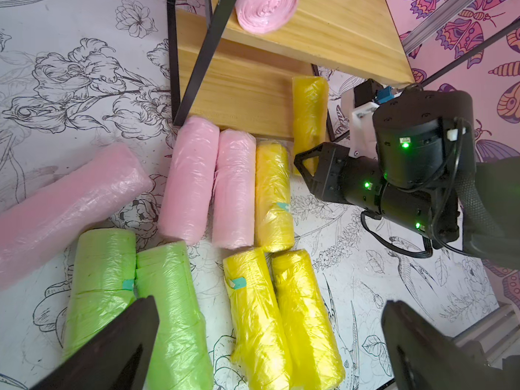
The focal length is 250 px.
Q: Suppose someone pokes the paler green roll at <181, 365> so it slides left in the picture; does it go toward the centre or away from the centre of the frame?
A: Away from the centre.
Q: If the arm was aimed at the lime green roll at <105, 259> but stopped at the yellow roll at <262, 356>, on which side of its target did it miss, left or right?
A: Right.
Q: If the paler green roll at <181, 365> is towed to the left on screen, is it being pulled toward the pink roll at <14, 244>?
A: Yes.
Q: After mirroring the image horizontally, which of the two has the larger x coordinate, the pink roll at <14, 244> or the yellow roll at <262, 356>?
A: The pink roll.
Q: Fill the blank with left or right so the sentence is incorrect for the camera view: 'The gripper is not to the ___ of the lime green roll at <105, 259>.'
A: Right.
